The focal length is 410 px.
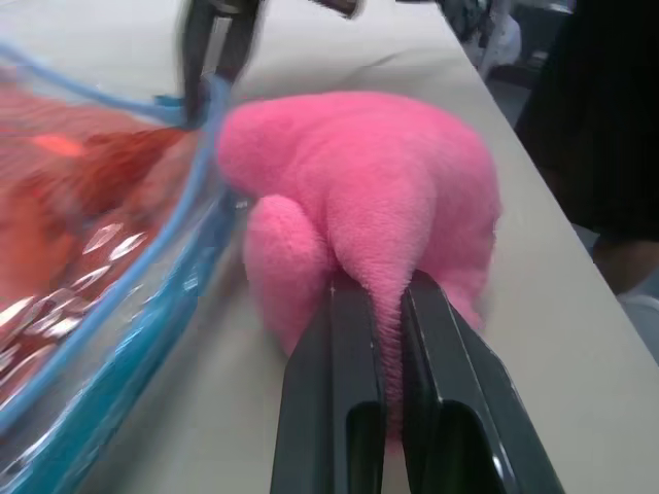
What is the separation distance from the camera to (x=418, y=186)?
0.08 meters

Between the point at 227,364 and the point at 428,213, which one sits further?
the point at 227,364

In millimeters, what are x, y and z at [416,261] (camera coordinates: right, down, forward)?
(17, 3, 80)

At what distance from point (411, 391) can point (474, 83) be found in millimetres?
327

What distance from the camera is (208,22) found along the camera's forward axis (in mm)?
181

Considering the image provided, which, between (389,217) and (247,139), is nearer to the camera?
(389,217)

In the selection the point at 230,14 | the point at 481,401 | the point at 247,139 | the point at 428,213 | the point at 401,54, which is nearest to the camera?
the point at 481,401

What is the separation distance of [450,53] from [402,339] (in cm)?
38.8

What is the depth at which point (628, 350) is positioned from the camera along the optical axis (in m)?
0.14

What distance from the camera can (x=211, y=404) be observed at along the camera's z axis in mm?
110

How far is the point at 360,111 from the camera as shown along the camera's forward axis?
0.11 m

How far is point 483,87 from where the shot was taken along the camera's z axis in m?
0.33

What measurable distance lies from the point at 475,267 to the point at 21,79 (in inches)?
10.43

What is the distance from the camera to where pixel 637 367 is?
13.5 cm

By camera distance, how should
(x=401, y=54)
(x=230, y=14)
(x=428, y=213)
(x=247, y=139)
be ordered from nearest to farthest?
(x=428, y=213) → (x=247, y=139) → (x=230, y=14) → (x=401, y=54)

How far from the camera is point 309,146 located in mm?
105

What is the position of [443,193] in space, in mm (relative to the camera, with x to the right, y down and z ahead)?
(27, -13, 95)

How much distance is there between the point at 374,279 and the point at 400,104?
0.06 metres

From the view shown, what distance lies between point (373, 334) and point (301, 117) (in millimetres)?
71

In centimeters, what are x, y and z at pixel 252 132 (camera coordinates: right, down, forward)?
(-2.1, -3.3, 11.5)

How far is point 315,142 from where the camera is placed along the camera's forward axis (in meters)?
0.10

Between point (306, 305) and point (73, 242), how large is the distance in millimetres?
88

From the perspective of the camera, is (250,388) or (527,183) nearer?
(250,388)
